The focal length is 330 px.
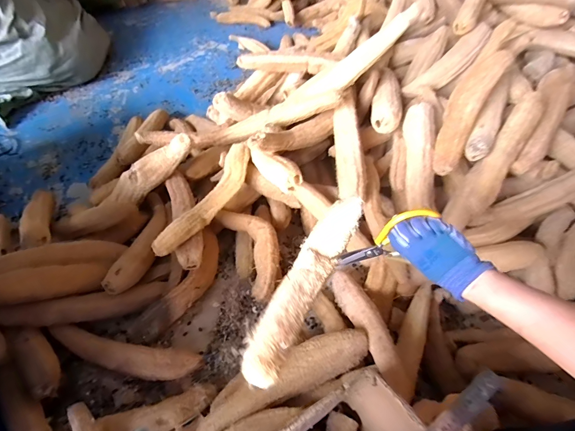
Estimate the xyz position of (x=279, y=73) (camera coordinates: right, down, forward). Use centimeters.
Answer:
(-2.7, -48.2, 111.6)

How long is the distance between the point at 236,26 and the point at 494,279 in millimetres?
2406

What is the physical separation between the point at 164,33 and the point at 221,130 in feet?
4.938

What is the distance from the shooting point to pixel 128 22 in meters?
2.243

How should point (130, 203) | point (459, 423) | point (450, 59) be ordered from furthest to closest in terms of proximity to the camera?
point (450, 59) > point (130, 203) > point (459, 423)

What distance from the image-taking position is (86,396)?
732 millimetres

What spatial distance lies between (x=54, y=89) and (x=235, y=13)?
1286 mm

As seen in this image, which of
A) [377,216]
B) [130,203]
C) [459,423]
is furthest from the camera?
[130,203]

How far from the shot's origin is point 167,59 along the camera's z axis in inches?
74.89

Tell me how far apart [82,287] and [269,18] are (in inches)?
85.51

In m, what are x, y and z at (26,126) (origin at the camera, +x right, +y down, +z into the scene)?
(-1.119, -0.380, 1.409)

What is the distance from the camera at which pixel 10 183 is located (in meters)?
1.171

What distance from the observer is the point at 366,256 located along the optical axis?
0.547 m

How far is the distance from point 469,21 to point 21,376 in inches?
61.70

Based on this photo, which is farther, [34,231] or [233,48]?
[233,48]

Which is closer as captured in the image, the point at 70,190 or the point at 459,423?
the point at 459,423

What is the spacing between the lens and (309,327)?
86.9cm

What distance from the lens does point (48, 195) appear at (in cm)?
102.5

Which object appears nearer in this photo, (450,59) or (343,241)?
(343,241)

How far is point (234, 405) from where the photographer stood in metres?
0.643

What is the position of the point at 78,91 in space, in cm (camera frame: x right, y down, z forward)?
(-103.4, -61.5, 162.6)

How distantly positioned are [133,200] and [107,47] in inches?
54.93

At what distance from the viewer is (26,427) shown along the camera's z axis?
0.612m
